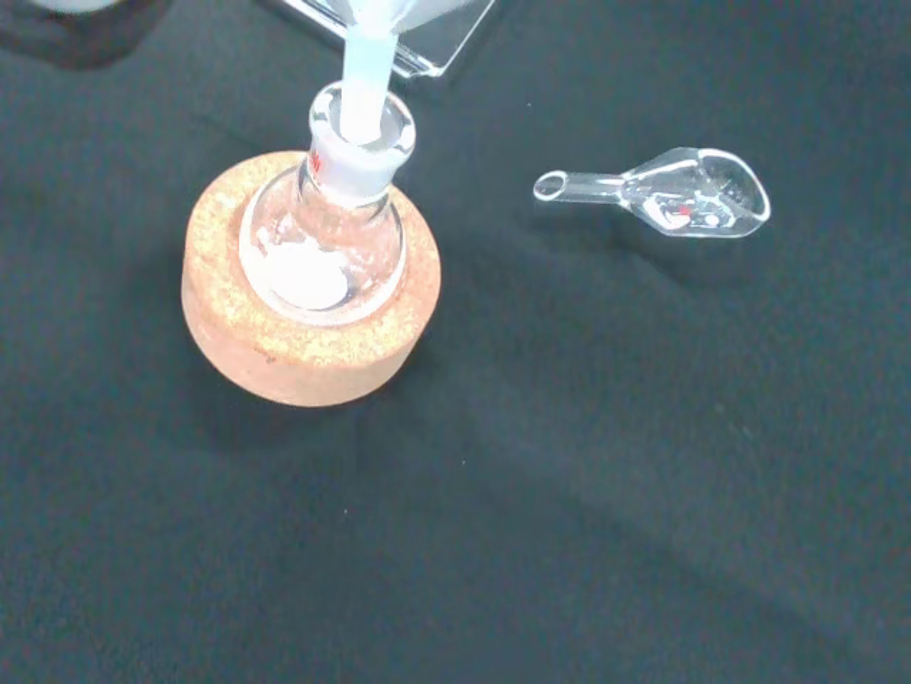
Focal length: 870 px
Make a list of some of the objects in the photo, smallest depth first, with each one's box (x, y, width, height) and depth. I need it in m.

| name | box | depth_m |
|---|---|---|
| cork ring stand | [182, 151, 259, 257] | 0.247 |
| glass round-bottom flask | [239, 84, 175, 242] | 0.249 |
| glass weighing funnel | [534, 147, 236, 91] | 0.349 |
| clear plastic tray | [265, 0, 232, 80] | 0.360 |

